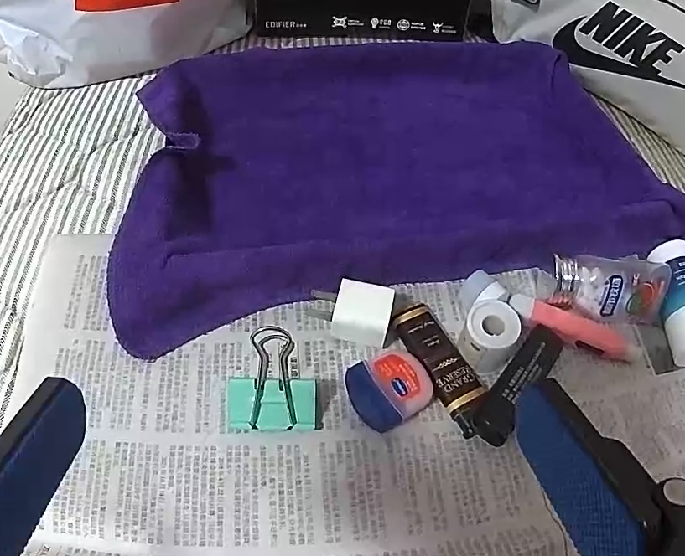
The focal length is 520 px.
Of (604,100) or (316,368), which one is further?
(604,100)

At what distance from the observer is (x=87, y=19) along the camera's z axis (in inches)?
13.17

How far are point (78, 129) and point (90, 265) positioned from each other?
0.493 ft

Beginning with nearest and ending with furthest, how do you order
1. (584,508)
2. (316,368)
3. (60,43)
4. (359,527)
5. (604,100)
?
(584,508) → (359,527) → (316,368) → (60,43) → (604,100)

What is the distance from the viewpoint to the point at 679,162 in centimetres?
38.8

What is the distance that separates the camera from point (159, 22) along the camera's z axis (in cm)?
35.9

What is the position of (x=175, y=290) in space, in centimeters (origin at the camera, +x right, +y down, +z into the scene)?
(-8.2, 0.7, 24.5)

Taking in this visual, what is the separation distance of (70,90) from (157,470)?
0.354 meters

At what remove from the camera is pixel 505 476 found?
8.98 inches

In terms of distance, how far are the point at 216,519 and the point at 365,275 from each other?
146 millimetres

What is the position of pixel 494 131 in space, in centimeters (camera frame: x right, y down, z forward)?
(12.0, -11.2, 37.8)

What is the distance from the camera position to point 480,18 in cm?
49.0

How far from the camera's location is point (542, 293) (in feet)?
0.971

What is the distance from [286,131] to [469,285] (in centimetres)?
18.0

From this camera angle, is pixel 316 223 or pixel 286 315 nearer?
pixel 286 315

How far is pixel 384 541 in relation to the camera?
0.206 metres

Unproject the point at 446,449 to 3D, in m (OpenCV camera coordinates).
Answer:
(0.051, 0.083, 0.238)

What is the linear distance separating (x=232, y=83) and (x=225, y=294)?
19.5 centimetres

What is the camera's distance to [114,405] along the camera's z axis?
238mm

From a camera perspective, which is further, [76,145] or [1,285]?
[76,145]

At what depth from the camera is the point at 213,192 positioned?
32.3 cm

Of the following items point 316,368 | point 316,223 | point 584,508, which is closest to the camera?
point 584,508

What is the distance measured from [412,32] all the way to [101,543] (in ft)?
1.592
